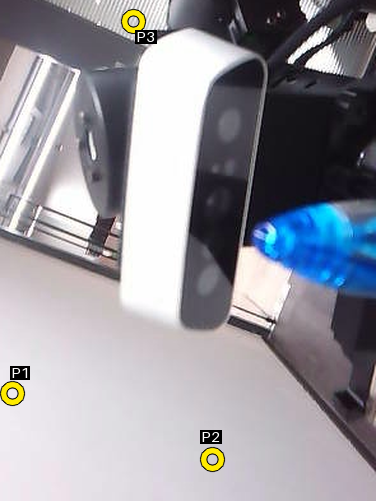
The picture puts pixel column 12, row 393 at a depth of 1.2 meters.
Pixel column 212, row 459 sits 1.2 meters from the camera.
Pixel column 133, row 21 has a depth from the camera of 2.6 meters.
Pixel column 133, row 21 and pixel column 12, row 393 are 2.0 meters apart.
